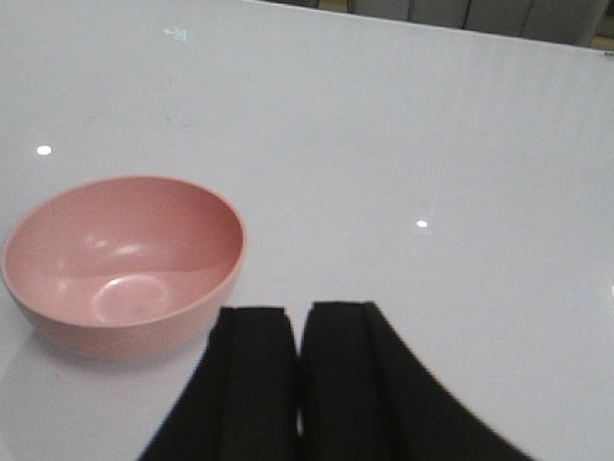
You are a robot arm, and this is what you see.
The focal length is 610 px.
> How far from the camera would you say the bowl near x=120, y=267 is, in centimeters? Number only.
39.9
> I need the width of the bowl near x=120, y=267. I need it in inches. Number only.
5.2
